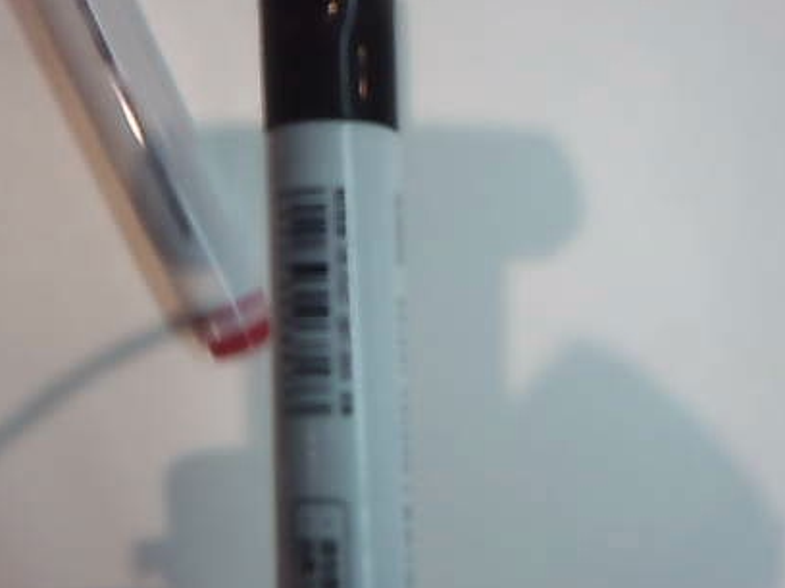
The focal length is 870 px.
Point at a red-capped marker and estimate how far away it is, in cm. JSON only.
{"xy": [114, 85], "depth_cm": 16.1}
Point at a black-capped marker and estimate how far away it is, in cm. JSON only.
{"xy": [326, 316], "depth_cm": 9.3}
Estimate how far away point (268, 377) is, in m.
0.189
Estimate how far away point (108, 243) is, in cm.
17.8
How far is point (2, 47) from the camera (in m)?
0.167
